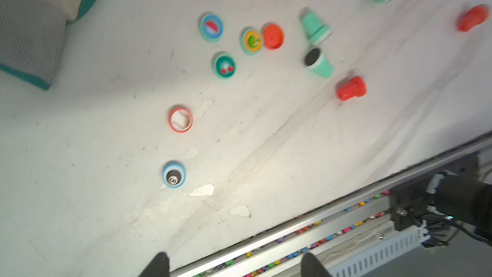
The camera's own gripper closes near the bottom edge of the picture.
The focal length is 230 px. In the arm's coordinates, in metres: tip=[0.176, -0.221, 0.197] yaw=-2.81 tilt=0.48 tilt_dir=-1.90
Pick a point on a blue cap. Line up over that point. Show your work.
Blue cap: pixel (173, 174)
Spot straight below the gripper: (192, 170)
Gap right in the image ≈ -0.021 m
Gap up in the image ≈ -0.001 m
Image right, in the arm's axes = (cos(yaw), sin(yaw)) = (cos(-2.81), sin(-2.81)) = (-0.946, -0.326)
Image up, in the arm's axes = (-sin(yaw), cos(yaw)) = (0.326, -0.946)
Move = gap right × image right + gap up × image up = -0.021 × (-0.946, -0.326) + (-0.001) × (0.326, -0.946) = (0.020, 0.008) m
Goal = tip + move = (0.176, -0.221) + (0.020, 0.008) = (0.196, -0.213) m
Distance to move = √(0.020² + 0.008²) = 0.022 m
Lined up already (within 0.02 m)? 0.022 ≥ 0.02, so no
